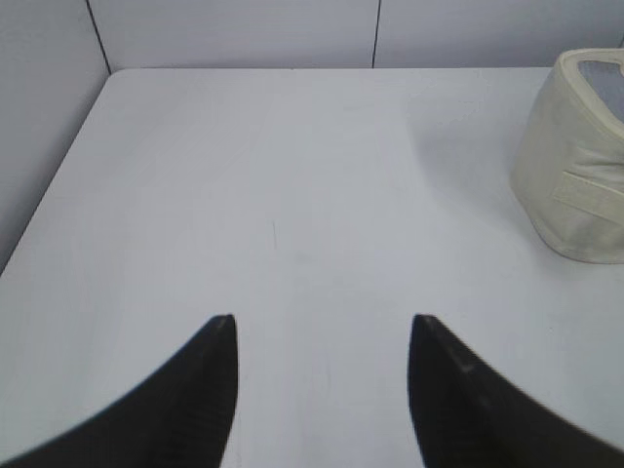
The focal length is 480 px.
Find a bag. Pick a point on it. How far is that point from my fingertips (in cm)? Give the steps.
Where the fingertips would meet: at (322, 359), depth ~ 12.0 cm
Bag: at (574, 166), depth ~ 39.6 cm
Forward = object depth - fingertip depth = 39.6 - 12.0 = 27.6 cm
Right of the fingertips ~ 21.2 cm
Down from the fingertips ~ -7.8 cm
Straight-line distance = sqrt(forward**2 + right**2 + down**2) = sqrt(27.6**2 + 21.2**2 + (-7.8)**2) = 35.7 cm
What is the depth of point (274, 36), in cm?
67.4
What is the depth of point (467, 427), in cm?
8.0
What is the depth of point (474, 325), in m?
0.40
